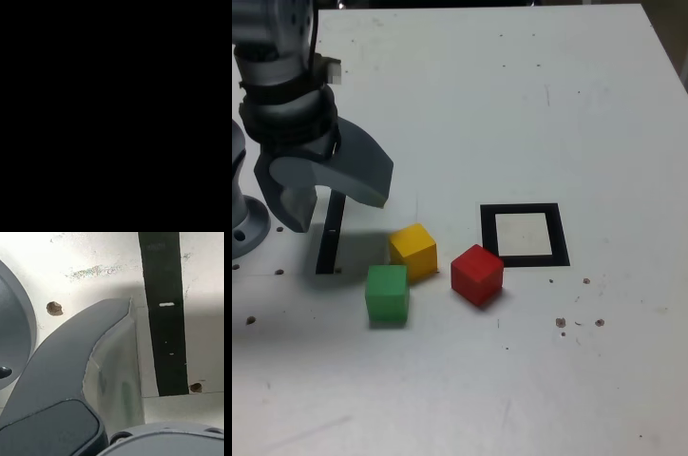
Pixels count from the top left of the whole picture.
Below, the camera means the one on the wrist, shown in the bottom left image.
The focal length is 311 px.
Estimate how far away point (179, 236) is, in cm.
15.2
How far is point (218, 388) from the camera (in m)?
0.204
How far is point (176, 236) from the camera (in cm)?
15.2
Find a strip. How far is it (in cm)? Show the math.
Position in the image: (161, 258)
Opposite edges: (142, 267), (180, 264)
Size in pixels = sqrt((180 - 142)^2 + (267 - 264)^2) = 38 px
Real size: about 2.0 cm
Depth = focal length * real size / size in pixels = 311 * 2.0 / 38 = 16.4 cm
